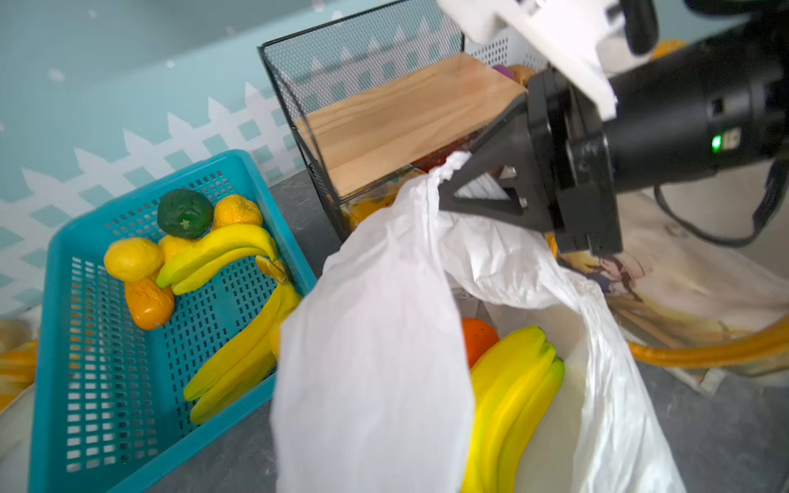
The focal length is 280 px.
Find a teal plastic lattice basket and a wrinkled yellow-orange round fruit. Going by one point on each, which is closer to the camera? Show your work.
Teal plastic lattice basket: at (116, 434), depth: about 28.3 cm
Wrinkled yellow-orange round fruit: at (132, 257), depth: about 35.9 cm
Compare the depths: 28.3 < 35.9
Closer: teal plastic lattice basket
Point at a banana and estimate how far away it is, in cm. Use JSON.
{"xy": [239, 235], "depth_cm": 39.7}
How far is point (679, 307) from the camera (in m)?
0.244
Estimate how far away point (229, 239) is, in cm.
39.7
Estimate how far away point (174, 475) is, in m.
0.304
